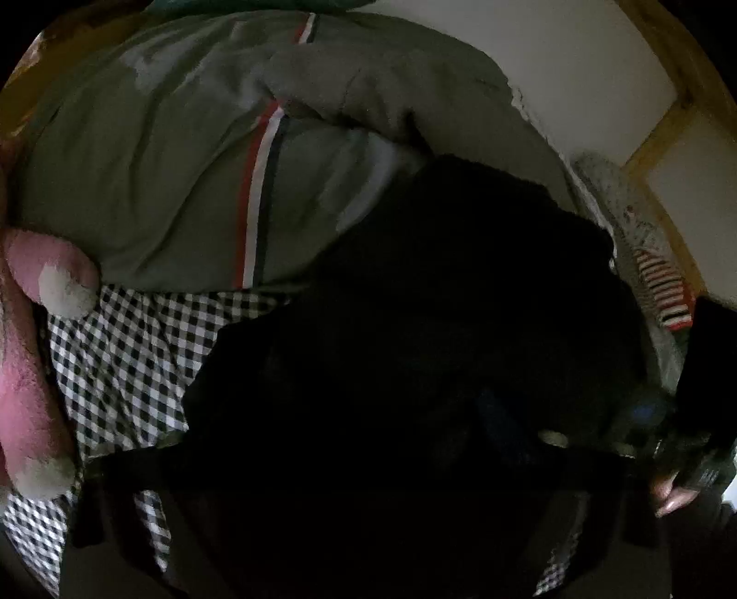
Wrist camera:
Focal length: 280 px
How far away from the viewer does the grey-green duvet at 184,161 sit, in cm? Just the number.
15.9
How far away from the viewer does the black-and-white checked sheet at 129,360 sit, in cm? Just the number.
18.7
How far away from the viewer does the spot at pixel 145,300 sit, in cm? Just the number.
21.5
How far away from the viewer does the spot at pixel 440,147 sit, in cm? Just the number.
20.7
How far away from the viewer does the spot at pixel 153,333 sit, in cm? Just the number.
20.8
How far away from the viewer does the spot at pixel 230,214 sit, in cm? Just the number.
18.6
